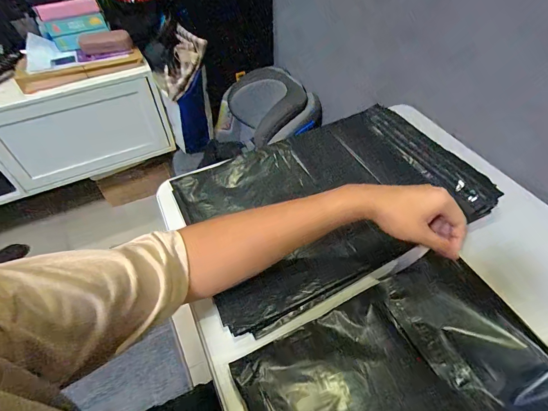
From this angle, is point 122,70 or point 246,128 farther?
point 246,128

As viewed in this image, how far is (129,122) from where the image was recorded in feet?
3.912

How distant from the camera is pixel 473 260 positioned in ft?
1.629

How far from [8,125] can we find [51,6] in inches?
17.82

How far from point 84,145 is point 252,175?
0.924 meters

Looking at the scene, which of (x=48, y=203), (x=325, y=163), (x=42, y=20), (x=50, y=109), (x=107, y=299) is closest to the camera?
(x=107, y=299)

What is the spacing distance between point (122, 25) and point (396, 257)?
1.293 meters

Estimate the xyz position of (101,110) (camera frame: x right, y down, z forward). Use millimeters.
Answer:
(-616, -338, 1135)

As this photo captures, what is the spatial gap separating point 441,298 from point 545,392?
0.422 feet

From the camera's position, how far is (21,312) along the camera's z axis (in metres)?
0.236

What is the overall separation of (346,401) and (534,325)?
302 millimetres

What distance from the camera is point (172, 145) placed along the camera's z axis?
1.321 metres

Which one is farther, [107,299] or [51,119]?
[51,119]

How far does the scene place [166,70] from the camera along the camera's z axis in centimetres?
116.7

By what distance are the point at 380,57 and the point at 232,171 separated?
755 millimetres

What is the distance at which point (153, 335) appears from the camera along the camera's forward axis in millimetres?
612

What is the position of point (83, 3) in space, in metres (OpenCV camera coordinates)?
(-0.664, -0.700, 1.105)

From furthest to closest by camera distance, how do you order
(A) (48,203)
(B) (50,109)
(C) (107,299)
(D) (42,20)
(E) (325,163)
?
(A) (48,203) → (D) (42,20) → (B) (50,109) → (E) (325,163) → (C) (107,299)

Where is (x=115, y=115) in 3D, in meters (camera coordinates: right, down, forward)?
(-0.577, -0.329, 1.159)

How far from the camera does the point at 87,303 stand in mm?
273

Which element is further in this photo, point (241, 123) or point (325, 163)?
point (241, 123)

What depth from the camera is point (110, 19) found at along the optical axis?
119.8 cm

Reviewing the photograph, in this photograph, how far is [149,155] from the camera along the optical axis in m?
1.329
